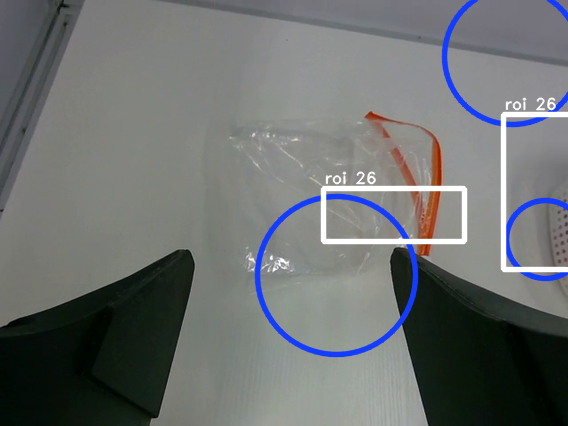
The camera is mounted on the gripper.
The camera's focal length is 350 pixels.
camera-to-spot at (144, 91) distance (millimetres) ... 499
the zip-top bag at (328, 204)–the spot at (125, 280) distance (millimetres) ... 375
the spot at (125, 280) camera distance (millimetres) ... 108
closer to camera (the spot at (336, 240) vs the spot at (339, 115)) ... spot at (336, 240)
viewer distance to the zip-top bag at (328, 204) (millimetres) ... 466
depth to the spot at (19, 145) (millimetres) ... 449
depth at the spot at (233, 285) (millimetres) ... 415
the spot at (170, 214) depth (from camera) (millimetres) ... 437
